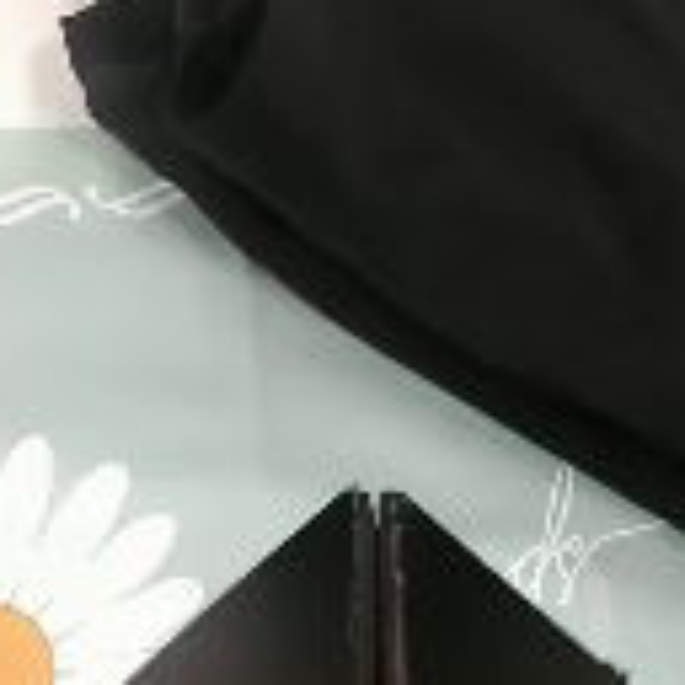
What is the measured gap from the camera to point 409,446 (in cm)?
37.3

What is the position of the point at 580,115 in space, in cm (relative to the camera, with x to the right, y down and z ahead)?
(7.4, -7.0, 39.5)

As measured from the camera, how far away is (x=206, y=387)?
0.342m

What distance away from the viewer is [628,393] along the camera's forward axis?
0.402 metres

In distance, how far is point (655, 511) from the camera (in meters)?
0.418

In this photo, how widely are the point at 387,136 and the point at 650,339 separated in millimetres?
111

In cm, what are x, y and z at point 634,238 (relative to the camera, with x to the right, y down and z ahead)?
(9.3, -3.3, 40.5)

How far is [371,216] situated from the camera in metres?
0.362

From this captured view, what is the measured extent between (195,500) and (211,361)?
3.7 cm

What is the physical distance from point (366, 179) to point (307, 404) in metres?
0.065

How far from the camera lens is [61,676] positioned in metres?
0.323

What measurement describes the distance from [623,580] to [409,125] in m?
0.163

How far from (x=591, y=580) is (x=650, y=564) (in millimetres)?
25

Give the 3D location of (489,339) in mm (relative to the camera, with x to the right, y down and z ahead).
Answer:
(44, -1, 380)

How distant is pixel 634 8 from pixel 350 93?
10.7 cm

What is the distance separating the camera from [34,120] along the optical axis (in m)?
0.320

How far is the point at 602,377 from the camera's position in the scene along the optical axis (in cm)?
39.8

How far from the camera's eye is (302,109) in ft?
1.148
